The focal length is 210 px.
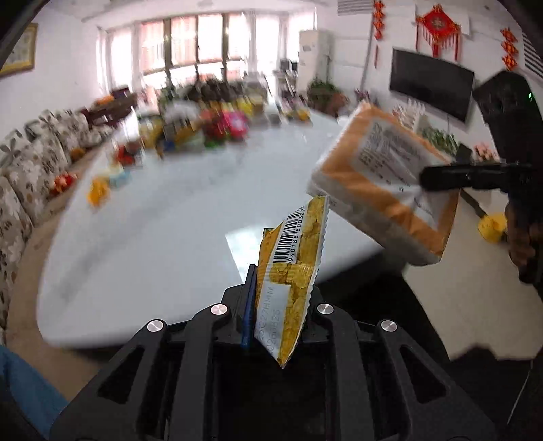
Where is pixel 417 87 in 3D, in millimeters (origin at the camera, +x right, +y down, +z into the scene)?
(1832, -1685, 1754)

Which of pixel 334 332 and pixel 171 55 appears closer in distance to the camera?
pixel 334 332

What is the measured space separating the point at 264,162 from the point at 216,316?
0.331 meters

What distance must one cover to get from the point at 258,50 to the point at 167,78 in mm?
2162

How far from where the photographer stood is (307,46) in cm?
277.5

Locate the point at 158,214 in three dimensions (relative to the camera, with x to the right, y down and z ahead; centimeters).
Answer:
(-15.6, -0.8, 25.5)

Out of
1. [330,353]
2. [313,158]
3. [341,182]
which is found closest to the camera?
[330,353]

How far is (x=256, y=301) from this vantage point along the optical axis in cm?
8.8

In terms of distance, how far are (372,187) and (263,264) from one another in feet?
0.269

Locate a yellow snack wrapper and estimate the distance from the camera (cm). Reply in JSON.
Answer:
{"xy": [295, 271], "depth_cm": 8.0}

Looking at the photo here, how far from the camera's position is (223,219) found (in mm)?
253

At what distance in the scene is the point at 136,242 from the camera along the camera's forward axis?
0.707ft

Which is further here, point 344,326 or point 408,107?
point 408,107

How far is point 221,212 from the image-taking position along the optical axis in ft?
0.862

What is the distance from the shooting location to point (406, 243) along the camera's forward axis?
0.115 metres

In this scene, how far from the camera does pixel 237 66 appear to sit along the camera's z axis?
389.8 cm

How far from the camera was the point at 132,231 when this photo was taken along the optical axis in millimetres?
229

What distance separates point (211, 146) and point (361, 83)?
329.1 cm
